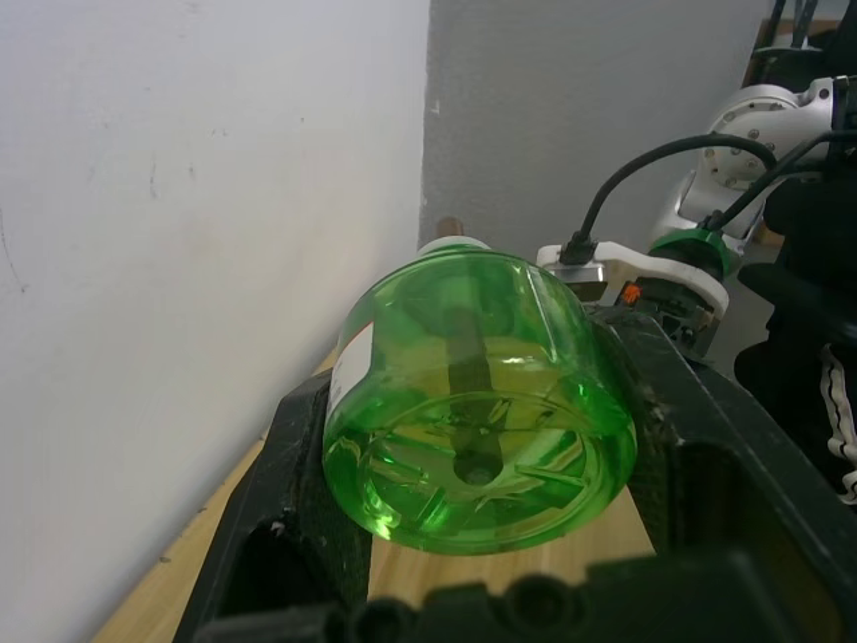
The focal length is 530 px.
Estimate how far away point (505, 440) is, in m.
0.074
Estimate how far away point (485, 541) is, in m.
0.084
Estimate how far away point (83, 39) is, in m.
0.237
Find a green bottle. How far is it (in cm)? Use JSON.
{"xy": [480, 427], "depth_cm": 7.2}
